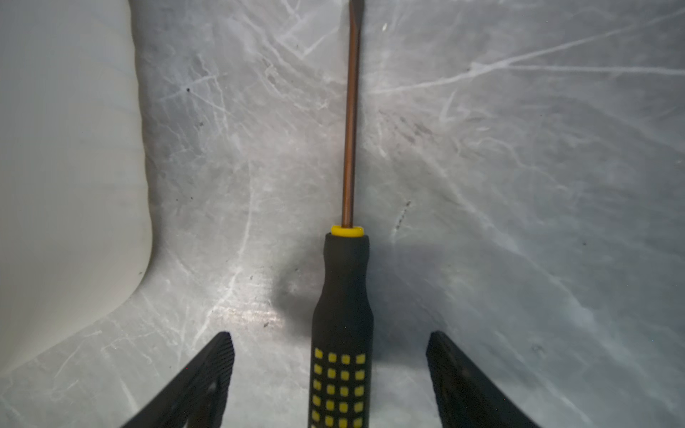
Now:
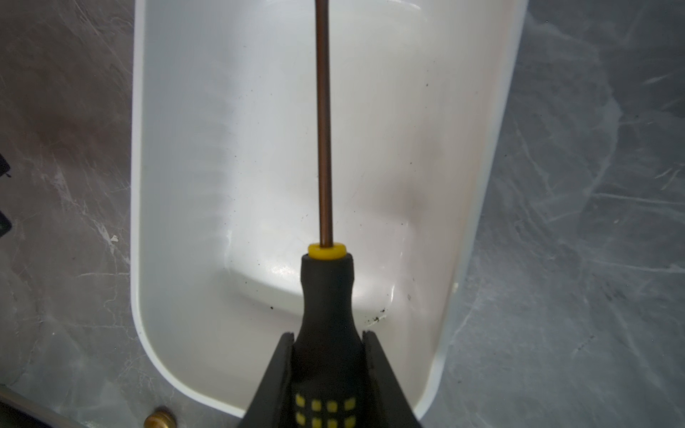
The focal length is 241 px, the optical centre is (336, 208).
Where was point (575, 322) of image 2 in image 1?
[381, 189]
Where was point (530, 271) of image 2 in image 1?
[304, 133]
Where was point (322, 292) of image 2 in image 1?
moved
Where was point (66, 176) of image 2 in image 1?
out of view
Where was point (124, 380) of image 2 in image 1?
out of view
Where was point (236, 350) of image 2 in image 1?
out of view
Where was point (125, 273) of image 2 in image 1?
out of view
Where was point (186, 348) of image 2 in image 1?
out of view
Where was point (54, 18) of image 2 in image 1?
out of view
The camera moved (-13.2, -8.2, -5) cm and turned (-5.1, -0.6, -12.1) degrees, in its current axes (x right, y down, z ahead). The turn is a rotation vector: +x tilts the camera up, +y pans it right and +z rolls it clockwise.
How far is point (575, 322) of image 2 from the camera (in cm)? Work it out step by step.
Match in image 1: (381, 189)
Lens distortion: small
With the camera's turn undone = (381, 189) rotated by (5.1, 0.6, 12.1) degrees = (389, 178)
Disparity in x = 389 − 575 = -186 px
Pixels from centre = 389 − 336 = 53 px
Depth = (focal length × move right − pixels from centre × move ahead) ÷ disparity = (241 × (-13.2) − 53 × (-5)) ÷ (-186) = (-3181.2 − (-265)) ÷ (-186) = -2916.2 ÷ (-186) = 15.7 cm
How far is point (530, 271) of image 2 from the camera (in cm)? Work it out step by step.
Match in image 1: (304, 133)
Lens distortion: small
With the camera's turn undone = (304, 133) rotated by (5.1, 0.6, 12.1) degrees = (325, 104)
Disparity in x = 325 − 530 = -205 px
Pixels from centre = 325 − 336 = -11 px
Depth = (focal length × move right − pixels from centre × move ahead) ÷ disparity = (241 × (-13.2) − (-11) × (-5)) ÷ (-205) = (-3181.2 − 55) ÷ (-205) = -3236.2 ÷ (-205) = 15.8 cm
